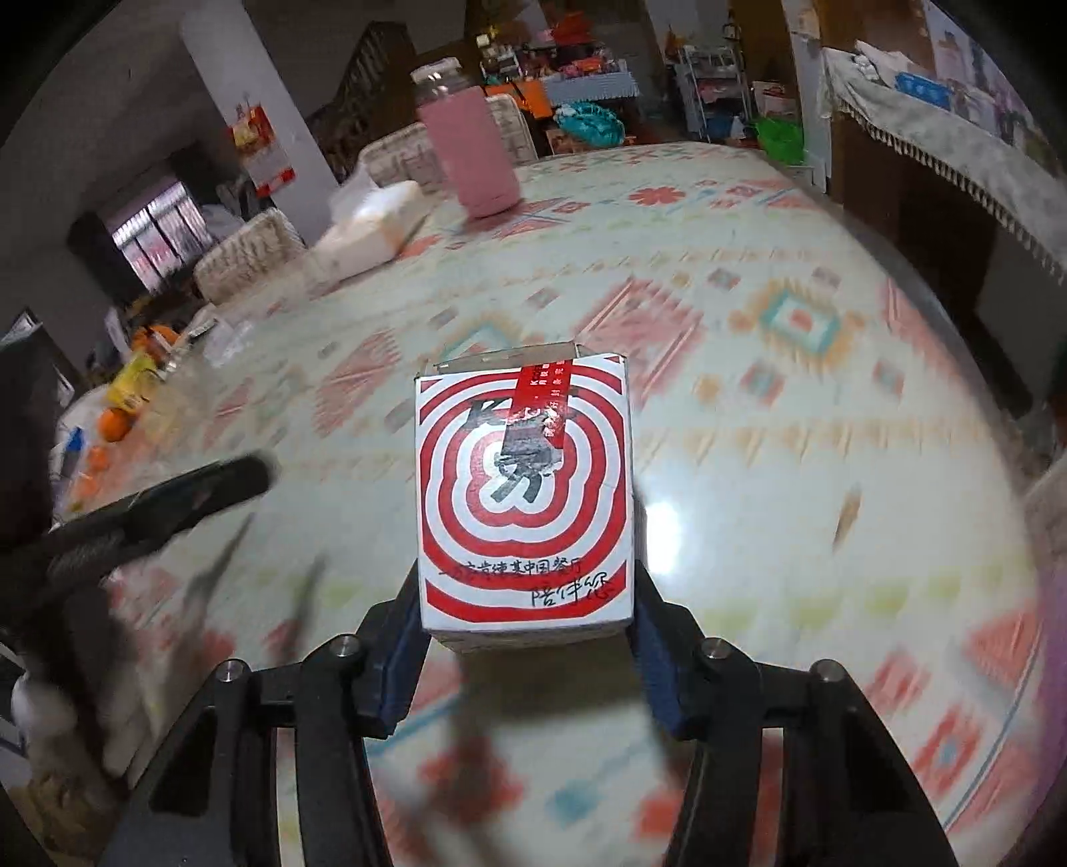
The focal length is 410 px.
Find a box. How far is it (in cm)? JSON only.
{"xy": [524, 477], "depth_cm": 9.6}
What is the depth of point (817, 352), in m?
0.157
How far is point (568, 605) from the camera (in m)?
0.086
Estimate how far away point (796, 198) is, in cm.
25.2
